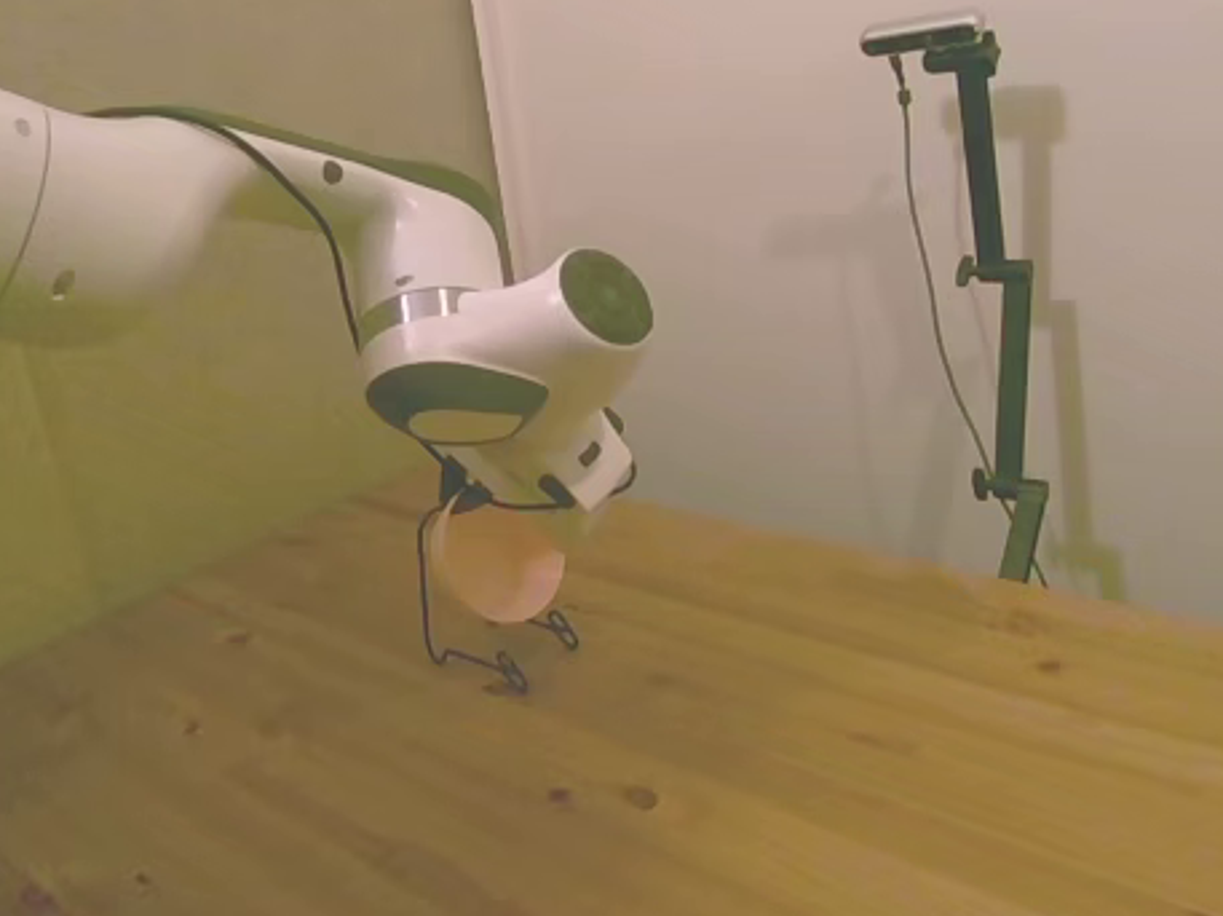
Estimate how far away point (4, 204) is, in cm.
43.0
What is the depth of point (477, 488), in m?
0.843
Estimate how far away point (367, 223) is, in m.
0.652
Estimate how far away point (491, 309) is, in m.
0.617
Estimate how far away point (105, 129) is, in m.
0.482
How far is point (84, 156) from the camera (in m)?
0.458
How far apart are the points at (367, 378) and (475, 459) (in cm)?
20.3
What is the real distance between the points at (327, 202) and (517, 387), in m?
0.158
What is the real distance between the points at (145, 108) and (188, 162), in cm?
5.3
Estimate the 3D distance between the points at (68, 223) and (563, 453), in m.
0.373
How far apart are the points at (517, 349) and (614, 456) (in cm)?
17.1
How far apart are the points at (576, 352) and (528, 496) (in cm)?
20.6
